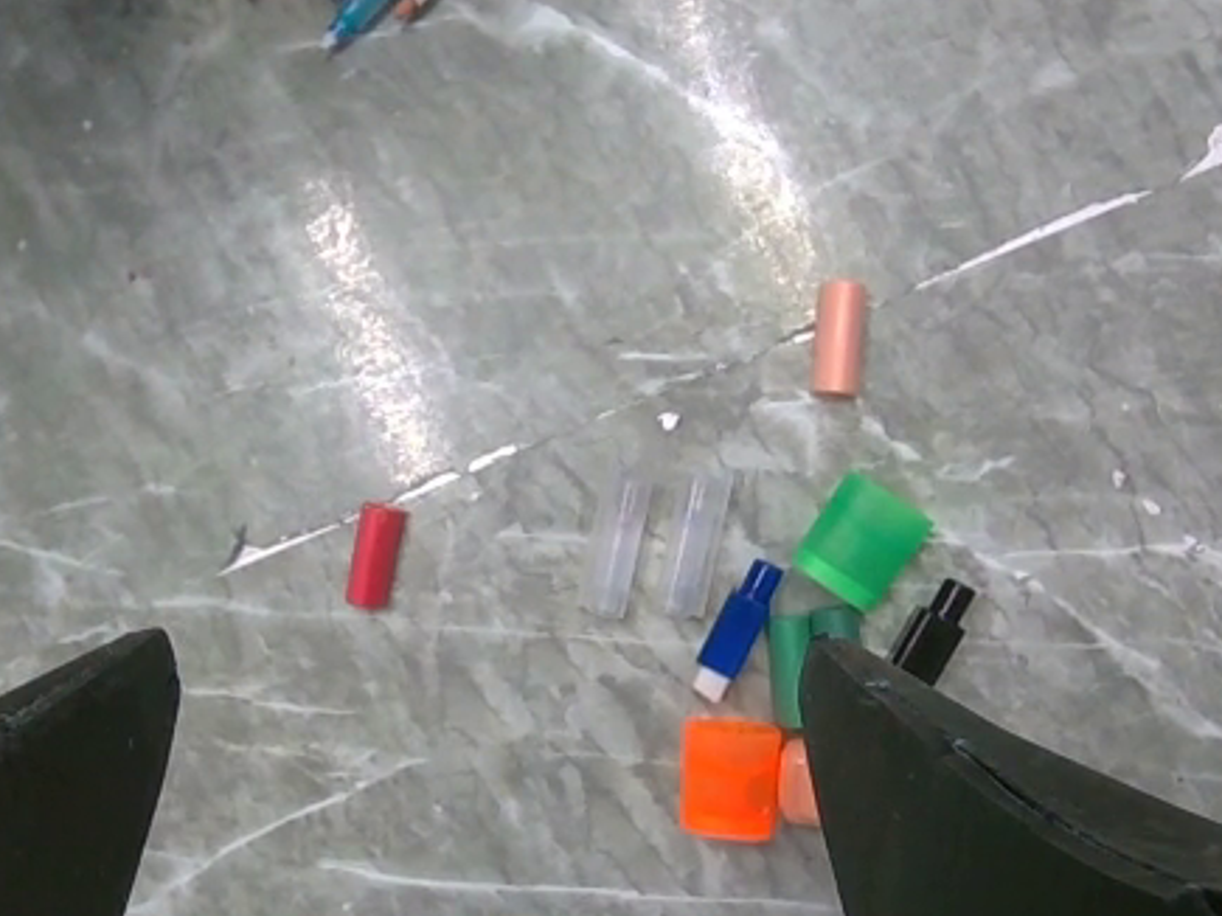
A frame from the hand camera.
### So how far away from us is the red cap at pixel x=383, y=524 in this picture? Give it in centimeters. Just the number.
33.1

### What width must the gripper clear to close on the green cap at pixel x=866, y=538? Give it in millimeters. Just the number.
26

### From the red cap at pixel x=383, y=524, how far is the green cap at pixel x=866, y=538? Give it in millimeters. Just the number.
138

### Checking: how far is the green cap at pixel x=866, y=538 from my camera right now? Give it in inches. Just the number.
11.6

